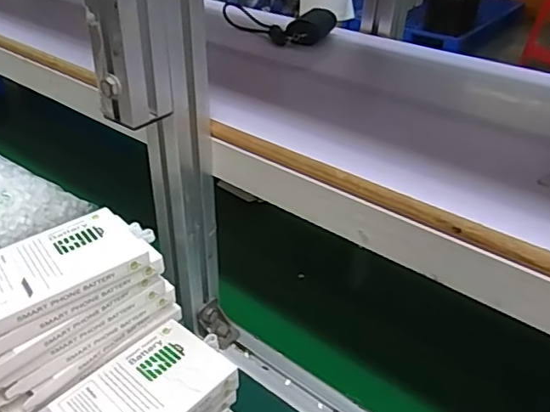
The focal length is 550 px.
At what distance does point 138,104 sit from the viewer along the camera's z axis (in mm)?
389

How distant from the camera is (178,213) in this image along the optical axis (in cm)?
48.3

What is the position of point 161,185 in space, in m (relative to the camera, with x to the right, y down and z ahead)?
(-0.101, -0.018, 0.474)

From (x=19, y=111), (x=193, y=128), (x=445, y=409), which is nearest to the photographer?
(x=193, y=128)

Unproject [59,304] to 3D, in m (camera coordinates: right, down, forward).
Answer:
(-0.146, 0.067, 0.358)

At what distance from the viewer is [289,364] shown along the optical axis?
21.46 inches

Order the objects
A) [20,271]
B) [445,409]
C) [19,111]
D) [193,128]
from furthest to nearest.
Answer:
[19,111], [445,409], [193,128], [20,271]

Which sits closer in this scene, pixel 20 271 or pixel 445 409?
pixel 20 271

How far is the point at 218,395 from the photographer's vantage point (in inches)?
15.83

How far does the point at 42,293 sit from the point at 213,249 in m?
0.20

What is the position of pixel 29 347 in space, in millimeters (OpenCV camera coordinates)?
(-165, 95, 355)

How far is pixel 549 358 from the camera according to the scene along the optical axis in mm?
549

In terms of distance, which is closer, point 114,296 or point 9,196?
point 114,296

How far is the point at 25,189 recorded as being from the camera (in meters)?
0.64

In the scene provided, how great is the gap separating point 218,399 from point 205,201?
0.563 ft

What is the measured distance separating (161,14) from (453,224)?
0.797ft

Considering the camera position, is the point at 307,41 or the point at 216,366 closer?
the point at 216,366

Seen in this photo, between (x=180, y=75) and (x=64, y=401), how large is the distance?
0.26m

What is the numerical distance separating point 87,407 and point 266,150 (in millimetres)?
231

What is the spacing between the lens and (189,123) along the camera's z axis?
0.44 metres

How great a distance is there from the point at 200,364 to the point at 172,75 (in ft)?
0.72

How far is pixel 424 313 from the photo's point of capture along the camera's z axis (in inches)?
26.41

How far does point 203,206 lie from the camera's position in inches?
19.35
